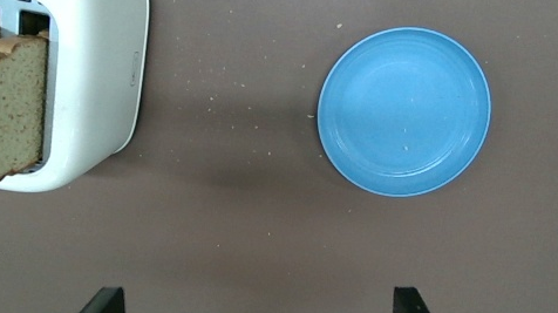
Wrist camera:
Which way should the gripper move sideways to back away from the white toaster, right or left, from the camera's view?
right
To hide the white toaster, which half of the photo should you cover, the left or right?
left
